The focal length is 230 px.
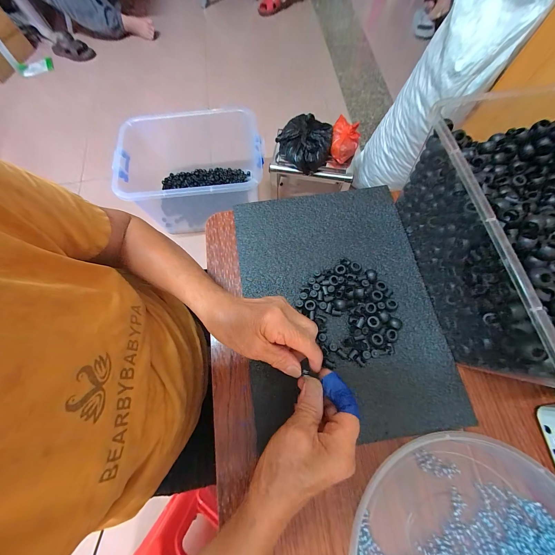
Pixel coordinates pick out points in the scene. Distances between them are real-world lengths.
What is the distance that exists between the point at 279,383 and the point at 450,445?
0.203m

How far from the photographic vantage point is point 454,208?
0.827 ft

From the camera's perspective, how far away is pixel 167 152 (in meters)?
1.098

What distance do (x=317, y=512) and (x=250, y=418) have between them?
0.117 m

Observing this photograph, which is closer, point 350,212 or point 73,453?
point 73,453

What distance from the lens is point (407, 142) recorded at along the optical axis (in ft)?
2.225

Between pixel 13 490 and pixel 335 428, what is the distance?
0.224 metres

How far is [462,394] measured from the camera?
0.891 feet

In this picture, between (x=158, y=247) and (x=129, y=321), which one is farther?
(x=158, y=247)

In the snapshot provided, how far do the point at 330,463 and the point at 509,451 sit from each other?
0.203 meters

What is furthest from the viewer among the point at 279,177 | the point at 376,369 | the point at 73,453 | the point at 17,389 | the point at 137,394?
the point at 279,177

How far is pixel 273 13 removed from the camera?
1644 mm

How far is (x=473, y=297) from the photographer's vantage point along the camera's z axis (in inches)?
9.52

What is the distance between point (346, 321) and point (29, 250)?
318mm

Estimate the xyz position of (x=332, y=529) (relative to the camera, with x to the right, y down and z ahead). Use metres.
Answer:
(0.058, 0.266, 0.246)

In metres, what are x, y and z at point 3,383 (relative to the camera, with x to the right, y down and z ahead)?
(-0.178, 0.069, 0.152)

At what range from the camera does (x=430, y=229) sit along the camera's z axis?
0.295 metres

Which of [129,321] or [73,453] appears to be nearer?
[73,453]

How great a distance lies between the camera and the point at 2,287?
0.533 ft

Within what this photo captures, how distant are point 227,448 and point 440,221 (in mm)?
362

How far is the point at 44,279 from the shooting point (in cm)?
19.4

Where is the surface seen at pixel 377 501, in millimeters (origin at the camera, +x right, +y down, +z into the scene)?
(107, 240, 250)

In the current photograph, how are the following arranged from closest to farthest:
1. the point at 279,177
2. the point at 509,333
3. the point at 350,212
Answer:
1. the point at 509,333
2. the point at 350,212
3. the point at 279,177
